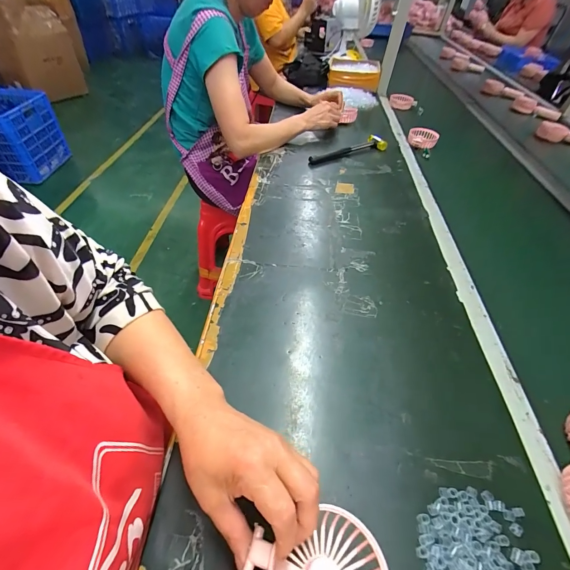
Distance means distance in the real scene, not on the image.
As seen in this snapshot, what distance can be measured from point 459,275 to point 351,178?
0.34 m

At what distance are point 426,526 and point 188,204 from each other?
5.606 feet

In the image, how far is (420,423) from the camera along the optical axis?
1.189 ft

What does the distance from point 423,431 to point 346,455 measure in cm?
9.7

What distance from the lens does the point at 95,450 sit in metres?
0.23

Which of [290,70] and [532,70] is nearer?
[290,70]

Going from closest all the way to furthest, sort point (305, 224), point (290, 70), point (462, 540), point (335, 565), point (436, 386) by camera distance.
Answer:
point (335, 565)
point (462, 540)
point (436, 386)
point (305, 224)
point (290, 70)

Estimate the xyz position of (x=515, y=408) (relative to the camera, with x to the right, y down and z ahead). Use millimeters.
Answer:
(288, 154, 378)

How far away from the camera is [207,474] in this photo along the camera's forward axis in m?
0.24

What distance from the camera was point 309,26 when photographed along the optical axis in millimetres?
1610

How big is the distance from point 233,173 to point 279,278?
0.54 metres

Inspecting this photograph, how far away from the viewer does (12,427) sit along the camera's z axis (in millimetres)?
182

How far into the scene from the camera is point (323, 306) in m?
0.47

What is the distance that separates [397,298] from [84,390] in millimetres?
428

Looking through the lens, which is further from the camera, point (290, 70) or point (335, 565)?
point (290, 70)

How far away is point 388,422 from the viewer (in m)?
0.36

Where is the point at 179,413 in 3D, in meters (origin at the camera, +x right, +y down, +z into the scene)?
(-0.095, 0.114, 0.271)

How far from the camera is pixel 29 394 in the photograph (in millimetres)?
197

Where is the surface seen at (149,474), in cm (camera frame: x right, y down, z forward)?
(-12.6, 17.6, 28.1)

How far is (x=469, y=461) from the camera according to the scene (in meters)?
0.33

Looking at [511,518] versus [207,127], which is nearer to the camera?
[511,518]

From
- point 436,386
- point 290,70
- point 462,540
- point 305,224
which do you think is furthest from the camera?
point 290,70

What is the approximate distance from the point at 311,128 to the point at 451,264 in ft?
1.85
